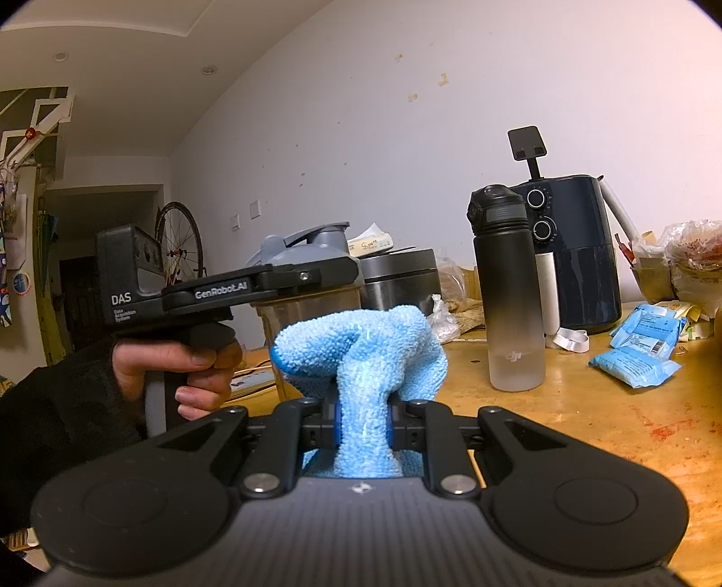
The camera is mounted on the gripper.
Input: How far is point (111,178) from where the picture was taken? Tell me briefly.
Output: 213.0 centimetres from the camera.
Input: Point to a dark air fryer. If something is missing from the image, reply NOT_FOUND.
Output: (573,252)
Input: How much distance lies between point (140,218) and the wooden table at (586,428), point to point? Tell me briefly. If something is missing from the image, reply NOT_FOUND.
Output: Straight line: 371.3 centimetres.
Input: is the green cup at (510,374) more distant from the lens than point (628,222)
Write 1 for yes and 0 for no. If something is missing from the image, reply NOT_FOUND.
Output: NOT_FOUND
